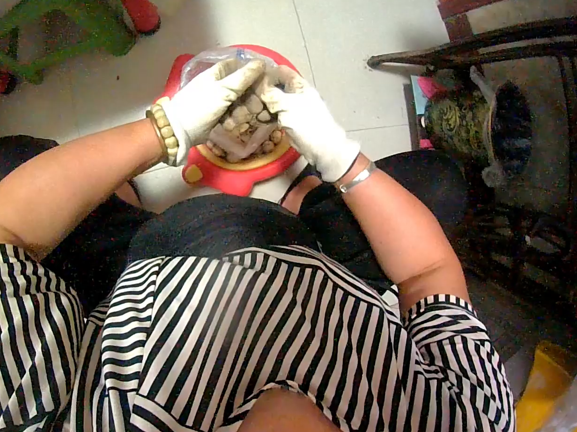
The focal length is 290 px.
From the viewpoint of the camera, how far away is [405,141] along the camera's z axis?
79.8cm

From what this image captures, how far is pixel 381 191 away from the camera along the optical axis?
1.081 ft

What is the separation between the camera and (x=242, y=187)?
1.965 feet

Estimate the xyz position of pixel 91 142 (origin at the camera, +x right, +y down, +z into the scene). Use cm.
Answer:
(-18.0, -7.1, 21.4)

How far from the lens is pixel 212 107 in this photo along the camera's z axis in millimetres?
280

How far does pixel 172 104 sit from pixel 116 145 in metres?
0.079

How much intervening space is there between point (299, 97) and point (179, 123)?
13.8 centimetres

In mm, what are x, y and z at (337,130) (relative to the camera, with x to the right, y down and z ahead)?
(58, -99, 320)

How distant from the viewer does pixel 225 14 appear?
1.891ft

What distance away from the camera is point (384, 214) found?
32.6 centimetres

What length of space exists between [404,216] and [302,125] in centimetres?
15.7

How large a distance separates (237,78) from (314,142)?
0.360ft

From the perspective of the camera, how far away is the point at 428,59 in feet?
2.032

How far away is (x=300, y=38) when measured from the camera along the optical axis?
65.1cm

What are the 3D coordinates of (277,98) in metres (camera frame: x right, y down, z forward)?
(-0.009, -0.135, 0.311)

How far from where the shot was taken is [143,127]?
253 mm
